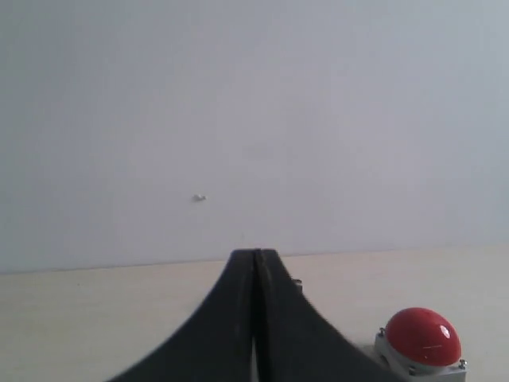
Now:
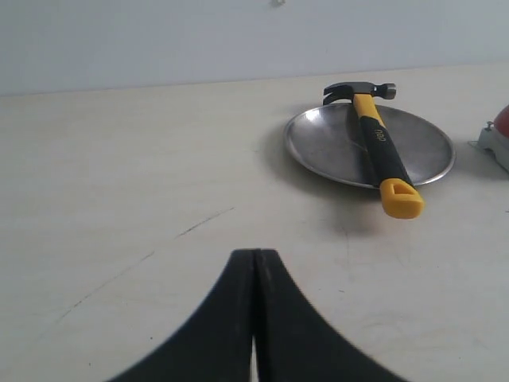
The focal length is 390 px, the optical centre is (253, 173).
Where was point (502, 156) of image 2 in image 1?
[394, 366]
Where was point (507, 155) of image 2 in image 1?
[397, 366]
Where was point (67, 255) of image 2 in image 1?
out of view
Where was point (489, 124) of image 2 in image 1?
[381, 330]
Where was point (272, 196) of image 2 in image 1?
out of view
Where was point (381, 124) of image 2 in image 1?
hidden
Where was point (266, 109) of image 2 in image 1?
[182, 299]
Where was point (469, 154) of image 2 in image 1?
hidden
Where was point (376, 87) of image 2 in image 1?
hidden
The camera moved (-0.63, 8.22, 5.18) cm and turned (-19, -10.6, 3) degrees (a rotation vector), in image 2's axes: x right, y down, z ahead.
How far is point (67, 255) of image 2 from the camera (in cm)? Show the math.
In image 1: out of view, so can't triangulate
Depth by eye ≈ 35.0 cm
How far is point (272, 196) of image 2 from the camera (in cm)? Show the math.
In image 1: out of view, so can't triangulate
Depth by eye ≈ 41.5 cm
